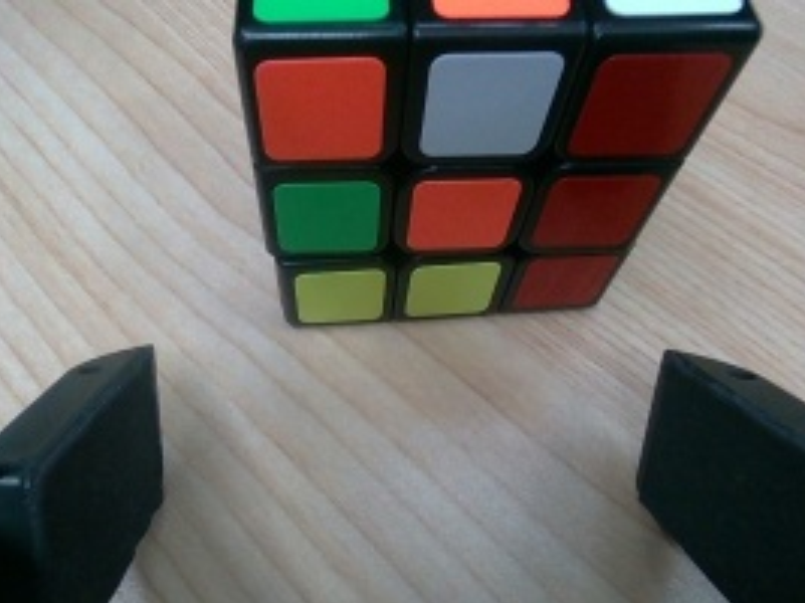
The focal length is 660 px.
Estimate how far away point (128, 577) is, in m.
0.096
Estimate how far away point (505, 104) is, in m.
0.070
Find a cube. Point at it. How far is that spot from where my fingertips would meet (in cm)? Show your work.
Where the fingertips would meet: pixel (388, 412), depth ~ 11.2 cm
Cube: pixel (483, 149), depth ~ 7.5 cm
Forward = object depth - fingertip depth = 7.5 - 11.2 = -3.7 cm
Right of the fingertips ~ 0.8 cm
Down from the fingertips ~ -3.3 cm
Total distance = sqrt(forward**2 + right**2 + down**2) = sqrt((-3.7)**2 + 0.8**2 + (-3.3)**2) = 5.0 cm
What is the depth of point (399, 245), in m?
0.089
